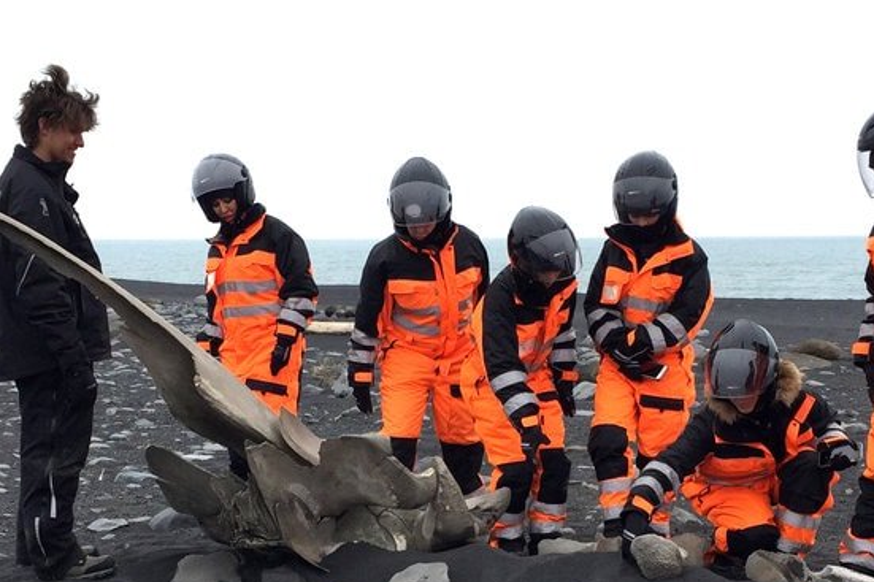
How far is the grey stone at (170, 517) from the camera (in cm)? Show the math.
Endpoints: (148, 525), (193, 518)
True size: about 26.0 cm
Size in the image = sqrt((193 - 148)^2 + (525 - 518)^2) = 46 px
Focal length: about 1140 px
Depth = focal length * true size / size in the image = 1140 * 26.0 / 46 = 644.3 cm
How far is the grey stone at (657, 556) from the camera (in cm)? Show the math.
Endpoints: (628, 555), (686, 555)
True size: about 25.2 cm
Size in the image = 686 - 628 = 58 px
Depth = focal length * true size / size in the image = 1140 * 25.2 / 58 = 495.3 cm
